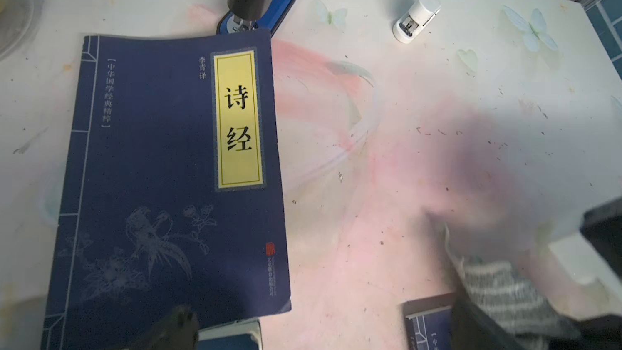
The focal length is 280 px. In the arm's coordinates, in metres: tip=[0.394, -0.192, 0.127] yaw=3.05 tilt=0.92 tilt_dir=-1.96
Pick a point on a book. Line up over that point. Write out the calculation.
Book: at (172, 234)
Going straight down, the gripper lands at: (268, 292)
Error right in the picture: about -0.061 m
Error up in the picture: about 0.031 m
Picture right, in the arm's axes = (cos(yaw), sin(yaw)) = (cos(3.05), sin(3.05)) = (-0.996, 0.091)
Picture up, in the arm's axes = (-sin(yaw), cos(yaw)) = (-0.091, -0.996)
Move = error right * picture right + error up * picture up = -0.061 * (-0.996, 0.091) + 0.031 * (-0.091, -0.996) = (0.058, -0.036) m
Target = tip + move = (0.394, -0.192) + (0.058, -0.036) = (0.452, -0.228) m
Distance to move = sqrt(0.058^2 + (-0.036)^2) = 0.068 m
Lined up to begin with (within 0.02 m)? 0.068 >= 0.02, so no
